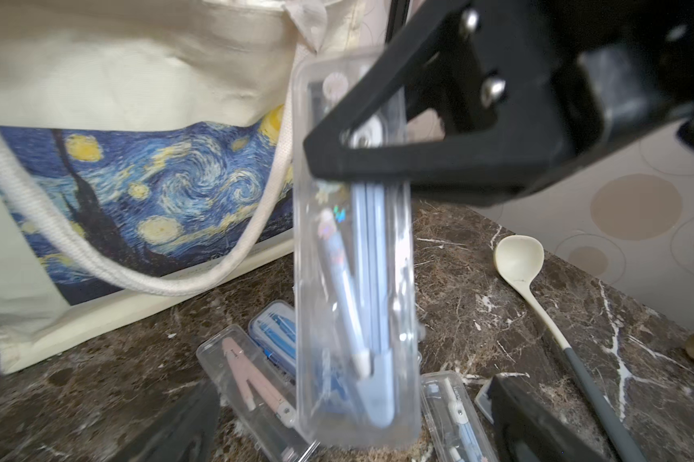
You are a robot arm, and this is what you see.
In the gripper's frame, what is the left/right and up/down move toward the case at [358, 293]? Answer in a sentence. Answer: Go 0.2 cm right and 2.8 cm up.
